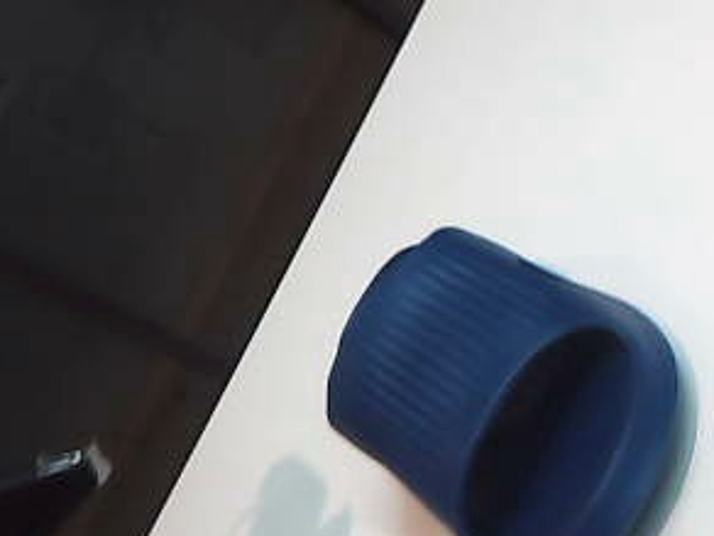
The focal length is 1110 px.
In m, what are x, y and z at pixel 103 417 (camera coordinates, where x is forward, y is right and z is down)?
(2.929, -0.653, 0.387)

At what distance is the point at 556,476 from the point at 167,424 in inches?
105.80

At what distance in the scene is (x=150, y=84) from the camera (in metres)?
2.981

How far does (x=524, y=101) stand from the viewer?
24.76 inches

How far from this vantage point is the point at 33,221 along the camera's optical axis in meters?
2.859

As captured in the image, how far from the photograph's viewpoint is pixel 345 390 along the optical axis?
1.506 ft

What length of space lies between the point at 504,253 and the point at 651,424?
0.118 meters

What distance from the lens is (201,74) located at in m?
3.037

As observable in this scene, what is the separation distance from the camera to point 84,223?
2.909m

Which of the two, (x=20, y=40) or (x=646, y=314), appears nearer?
(x=646, y=314)

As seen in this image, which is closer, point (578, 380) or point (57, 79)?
point (578, 380)

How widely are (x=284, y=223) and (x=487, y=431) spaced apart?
2737 mm

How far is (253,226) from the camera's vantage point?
10.142ft

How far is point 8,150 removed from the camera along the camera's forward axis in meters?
2.838

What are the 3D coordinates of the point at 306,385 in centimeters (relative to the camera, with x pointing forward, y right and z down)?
(69.1, -3.1, 7.3)

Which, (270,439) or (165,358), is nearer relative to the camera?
(270,439)

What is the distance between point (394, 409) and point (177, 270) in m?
2.624

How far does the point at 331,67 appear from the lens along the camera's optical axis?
10.485ft

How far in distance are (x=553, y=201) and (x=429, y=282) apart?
0.394 feet

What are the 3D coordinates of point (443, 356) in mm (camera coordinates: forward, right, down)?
(425, 33, 34)

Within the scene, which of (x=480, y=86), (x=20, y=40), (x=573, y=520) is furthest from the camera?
(x=20, y=40)

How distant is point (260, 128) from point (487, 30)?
2.414 metres

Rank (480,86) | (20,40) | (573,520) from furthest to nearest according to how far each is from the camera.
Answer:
(20,40) > (480,86) > (573,520)
